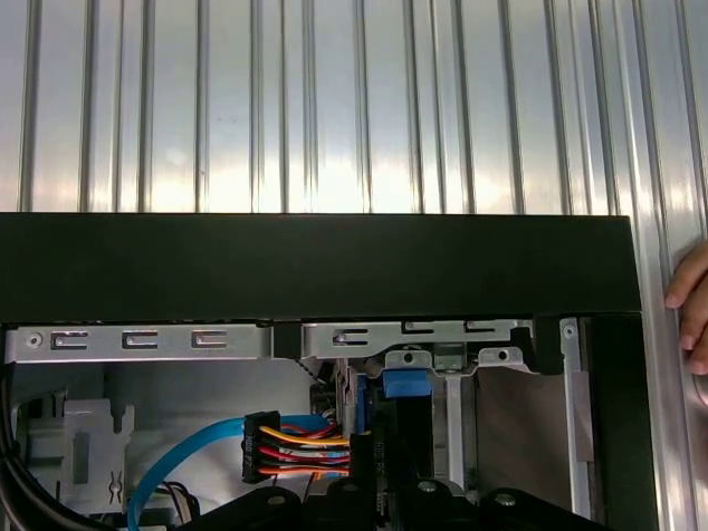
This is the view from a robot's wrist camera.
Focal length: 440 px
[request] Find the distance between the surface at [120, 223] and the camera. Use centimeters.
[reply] About 14.2 centimeters.
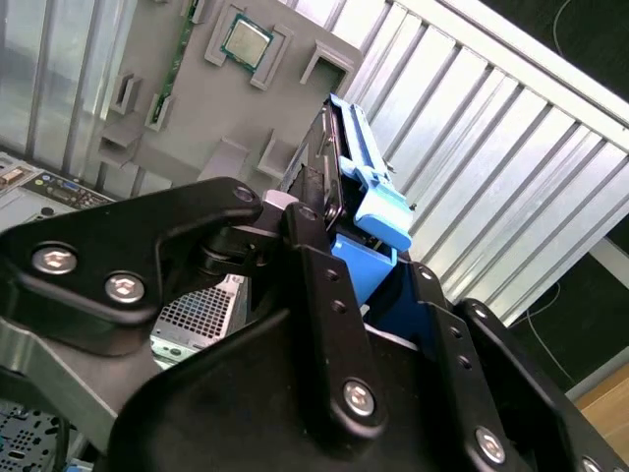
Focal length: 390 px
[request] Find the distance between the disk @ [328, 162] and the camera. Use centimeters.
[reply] About 16.0 centimeters.
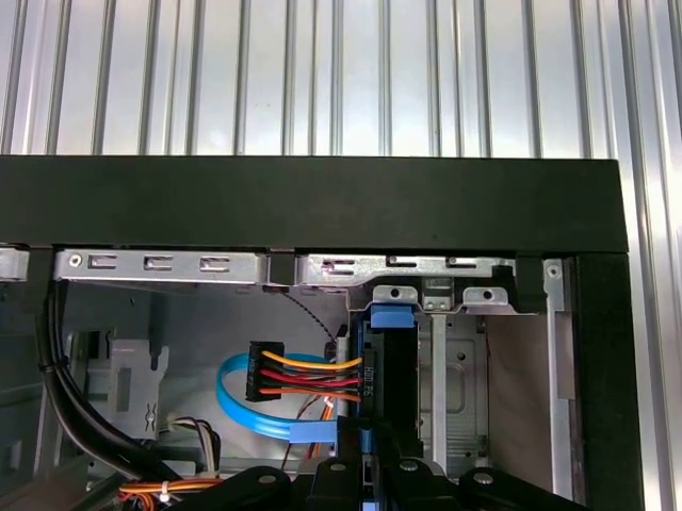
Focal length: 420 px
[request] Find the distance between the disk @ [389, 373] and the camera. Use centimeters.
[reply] About 16.4 centimeters.
